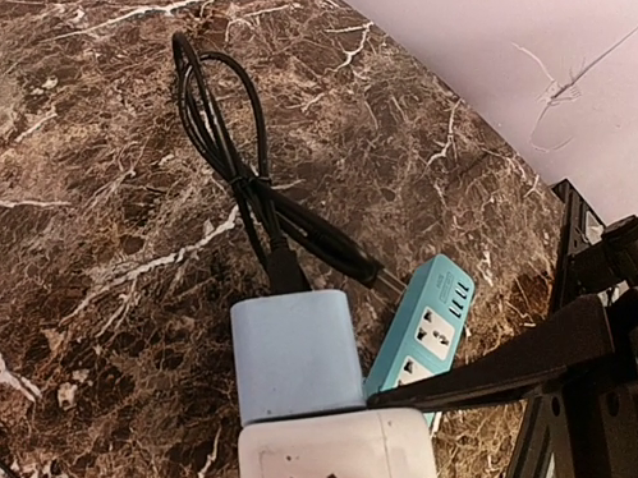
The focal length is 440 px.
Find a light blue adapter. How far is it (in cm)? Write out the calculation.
Location: (294, 352)
Edges: (235, 364), (355, 344)
Apparent span = sqrt((355 - 235)^2 + (364 - 344)^2) = 122 px
Actual span: about 4.0 cm
Depth = focal length * actual span / apparent span = 440 * 4.0 / 122 = 14.4 cm
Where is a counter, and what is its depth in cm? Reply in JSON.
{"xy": [50, 223], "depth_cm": 26.2}
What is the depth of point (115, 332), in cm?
25.7
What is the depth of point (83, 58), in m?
0.324
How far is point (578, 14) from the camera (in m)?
0.476
